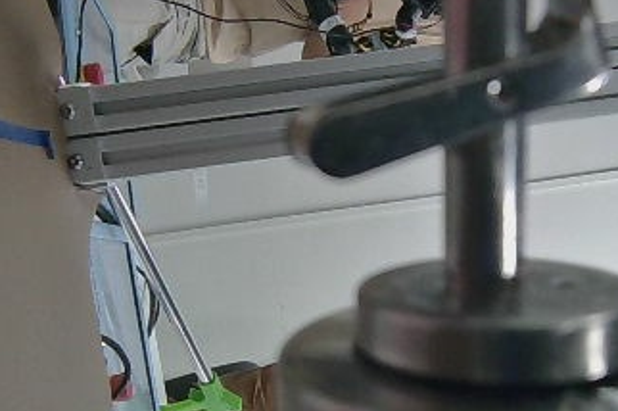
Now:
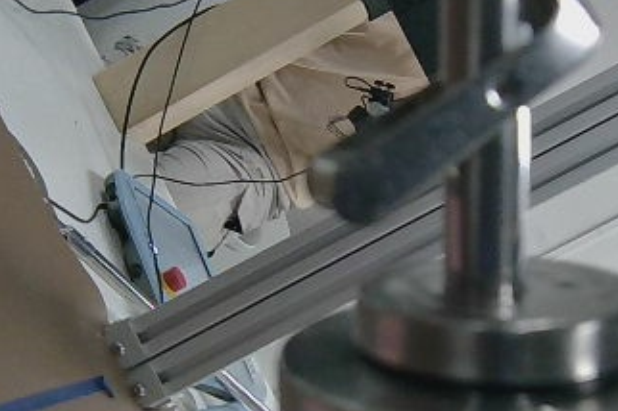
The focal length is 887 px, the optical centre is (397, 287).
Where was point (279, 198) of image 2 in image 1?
[196, 42]
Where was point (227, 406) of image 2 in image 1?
[111, 227]
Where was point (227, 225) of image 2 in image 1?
[137, 49]
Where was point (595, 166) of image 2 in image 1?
[603, 103]
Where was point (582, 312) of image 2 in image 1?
moved
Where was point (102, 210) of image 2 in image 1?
out of view
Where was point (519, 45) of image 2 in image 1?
moved
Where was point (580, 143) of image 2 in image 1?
hidden
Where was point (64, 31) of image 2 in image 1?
out of view
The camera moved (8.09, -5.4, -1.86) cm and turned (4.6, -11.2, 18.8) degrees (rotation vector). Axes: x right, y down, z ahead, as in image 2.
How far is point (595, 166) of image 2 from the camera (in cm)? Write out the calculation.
Same point in image 1: (603, 103)
Lens distortion: small
With the camera's turn undone = (603, 103) rotated by (-4.6, 11.2, -18.8) degrees = (725, 79)
Shift in x = 725 - 595 = 130 px
Pixels from centre = 725 - 397 = 328 px
Depth = (focal length × move right - pixels from centre × move ahead) / shift = (887 × 8.09 - 328 × (-1.86)) / 130 = (7175.83 - (-610.08)) / 130 = 7785.91 / 130 = 59.9 cm
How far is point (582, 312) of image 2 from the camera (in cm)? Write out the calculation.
Same point in image 1: it moved, so can't triangulate
Depth by eye ≈ 12.8 cm
